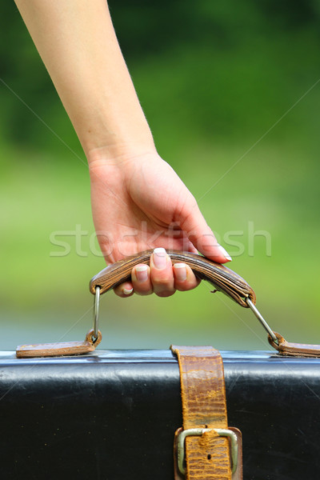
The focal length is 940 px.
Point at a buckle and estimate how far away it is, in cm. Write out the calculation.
Pixel: (201, 433)
Opposite edges: (177, 446), (237, 443)
Span in pixels = √((237 - 177)² + (446 - 443)²) = 60 px
Real span ≈ 4.3 cm
Distance from the camera = focal length · real span / span in pixels = 940 · 4.3 / 60 = 67.4 cm
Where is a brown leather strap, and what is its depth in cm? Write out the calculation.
Pixel: (203, 413)
Opposite edges: (197, 347), (210, 478)
Span in pixels = √((210 - 197)² + (478 - 347)²) = 132 px
Real span ≈ 9.4 cm
Distance from the camera = focal length · real span / span in pixels = 940 · 9.4 / 132 = 66.9 cm
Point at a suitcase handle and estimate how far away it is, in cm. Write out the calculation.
Pixel: (198, 267)
Opposite edges: (95, 275), (252, 290)
Span in pixels = √((252 - 95)² + (290 - 275)²) = 158 px
Real span ≈ 12.3 cm
Distance from the camera = focal length · real span / span in pixels = 940 · 12.3 / 158 = 73.2 cm
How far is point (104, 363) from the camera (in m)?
0.684
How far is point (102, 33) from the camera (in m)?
0.891
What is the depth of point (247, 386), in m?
0.679
